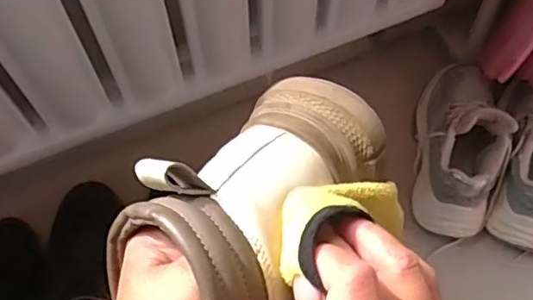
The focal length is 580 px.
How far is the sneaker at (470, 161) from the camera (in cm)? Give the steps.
Edges: (479, 68), (431, 232)
True span parallel to the image plane ≈ 23.4 cm
Span in the image = sqrt((479 - 431)^2 + (232 - 68)^2) = 171 px
Depth = focal length * true span / span in the image = 580 * 23.4 / 171 = 79.4 cm
